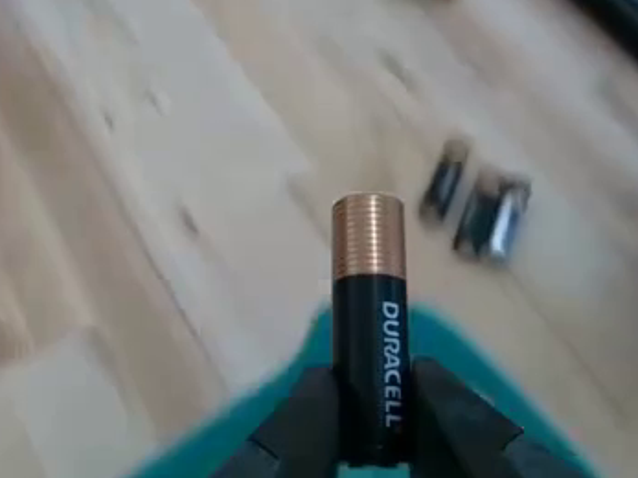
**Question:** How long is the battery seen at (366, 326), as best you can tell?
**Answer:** 47 mm.

